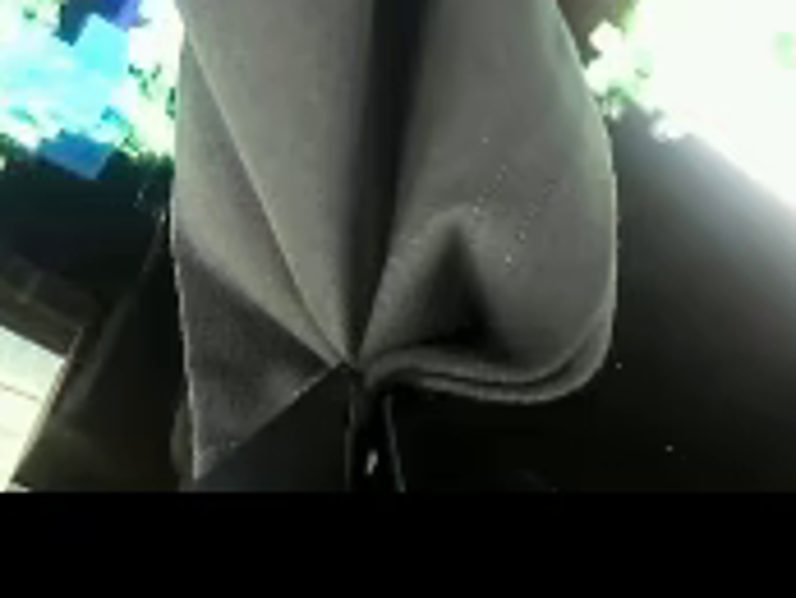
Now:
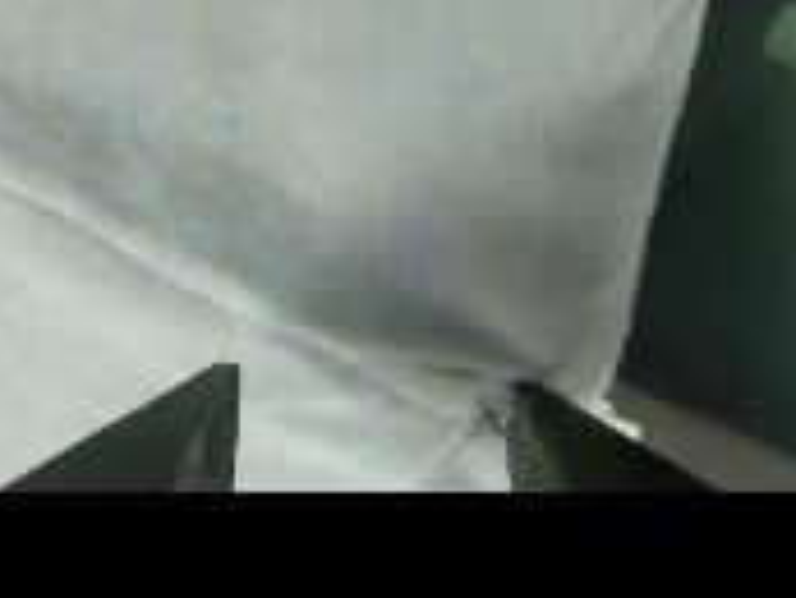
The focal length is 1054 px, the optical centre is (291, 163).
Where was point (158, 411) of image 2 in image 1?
on the gripper
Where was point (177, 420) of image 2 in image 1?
on the gripper
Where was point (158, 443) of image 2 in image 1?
on the gripper
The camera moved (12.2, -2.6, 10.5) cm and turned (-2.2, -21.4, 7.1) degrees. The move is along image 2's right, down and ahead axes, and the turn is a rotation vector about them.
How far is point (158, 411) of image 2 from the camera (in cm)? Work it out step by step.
In image 1: it moves with the camera, so can't triangulate
Depth ≈ 14.0 cm
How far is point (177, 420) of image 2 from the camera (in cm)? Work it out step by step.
In image 1: it moves with the camera, so can't triangulate
Depth ≈ 13.7 cm
